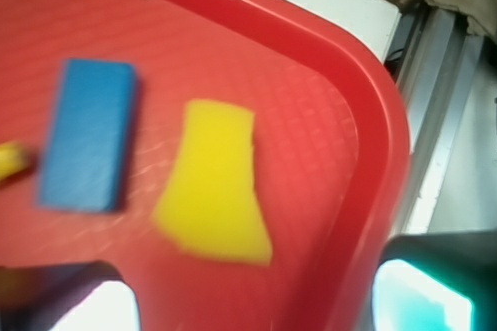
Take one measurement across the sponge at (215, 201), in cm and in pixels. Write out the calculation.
Actual span ≈ 5.8 cm
Endpoints: (210, 258), (224, 102)
Apparent span = √((224 − 210)² + (258 − 102)²) = 157 px
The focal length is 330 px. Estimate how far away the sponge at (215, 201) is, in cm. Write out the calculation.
Distance = focal length × actual span ÷ apparent span = 330 × 5.8 ÷ 157 = 12.2 cm
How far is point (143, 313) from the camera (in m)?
0.133
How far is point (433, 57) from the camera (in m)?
0.160
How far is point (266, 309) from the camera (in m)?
0.140
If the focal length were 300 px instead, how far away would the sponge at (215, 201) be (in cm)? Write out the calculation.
Distance = focal length × actual span ÷ apparent span = 300 × 5.8 ÷ 157 = 11.1 cm
